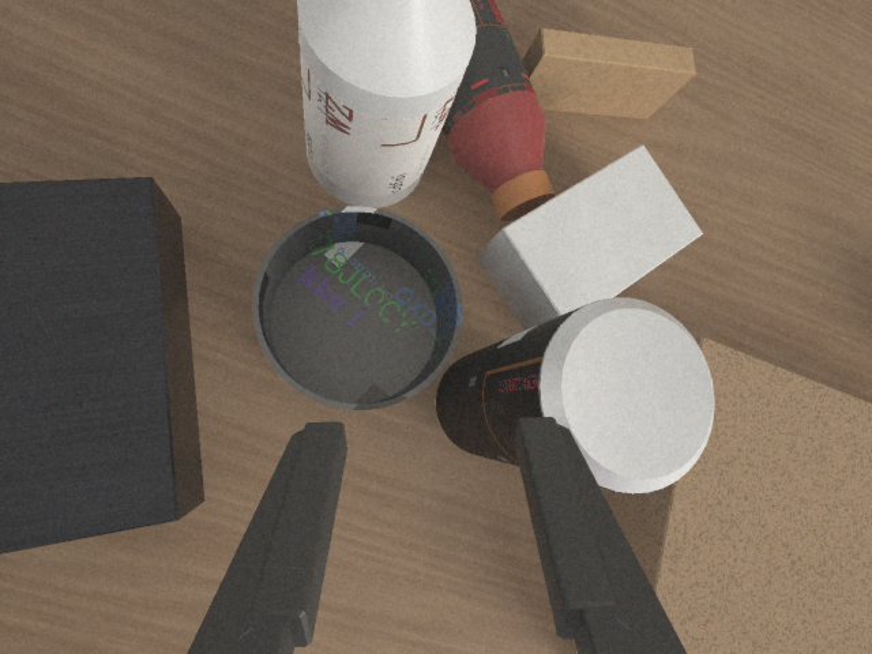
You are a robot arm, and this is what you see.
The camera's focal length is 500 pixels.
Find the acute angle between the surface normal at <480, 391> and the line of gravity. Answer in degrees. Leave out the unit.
90
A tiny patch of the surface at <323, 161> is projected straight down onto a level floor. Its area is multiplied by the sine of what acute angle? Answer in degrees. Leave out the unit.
0
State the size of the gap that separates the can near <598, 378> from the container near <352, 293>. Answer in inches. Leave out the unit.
0.3
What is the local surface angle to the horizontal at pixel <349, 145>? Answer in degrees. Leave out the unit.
90
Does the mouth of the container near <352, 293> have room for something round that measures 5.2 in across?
No.
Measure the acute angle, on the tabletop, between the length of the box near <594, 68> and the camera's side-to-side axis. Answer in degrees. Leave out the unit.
3
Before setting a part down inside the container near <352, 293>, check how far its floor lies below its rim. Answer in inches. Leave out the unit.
1.5
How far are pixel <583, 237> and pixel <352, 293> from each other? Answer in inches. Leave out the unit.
4.6
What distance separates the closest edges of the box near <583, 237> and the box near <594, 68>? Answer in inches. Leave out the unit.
1.7
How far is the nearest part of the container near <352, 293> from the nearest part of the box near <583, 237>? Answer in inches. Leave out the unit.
1.2
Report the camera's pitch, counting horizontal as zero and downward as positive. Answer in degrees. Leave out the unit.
74
